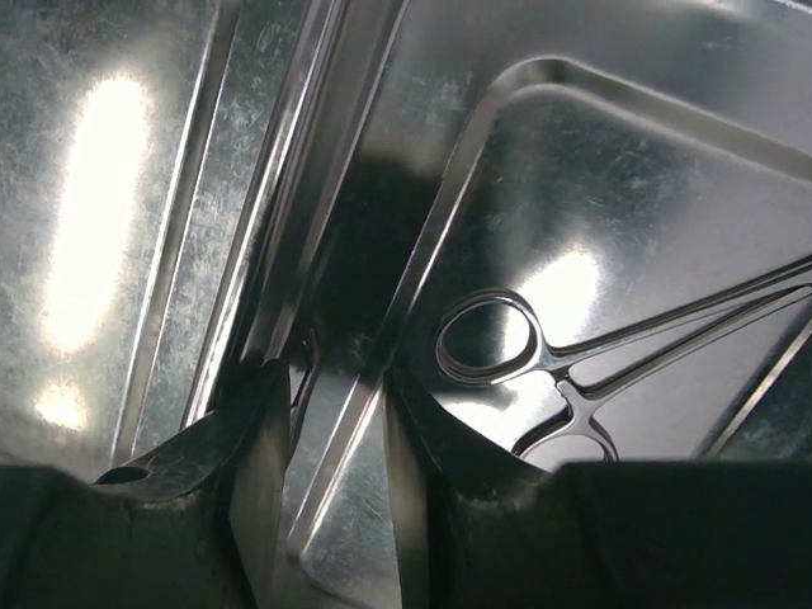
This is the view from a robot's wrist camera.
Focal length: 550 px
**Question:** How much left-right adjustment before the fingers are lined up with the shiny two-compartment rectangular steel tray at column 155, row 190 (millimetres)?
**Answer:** Centering the tool tip on the shiny two-compartment rectangular steel tray at column 155, row 190 calls for a sideways translation of 46 millimetres to the left.

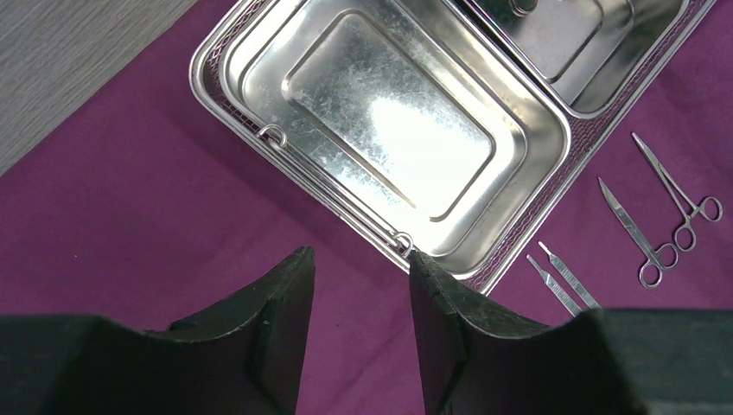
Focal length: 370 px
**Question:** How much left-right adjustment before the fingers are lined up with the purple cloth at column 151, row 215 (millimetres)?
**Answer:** Centering the tool tip on the purple cloth at column 151, row 215 calls for a sideways translation of 160 millimetres to the left.

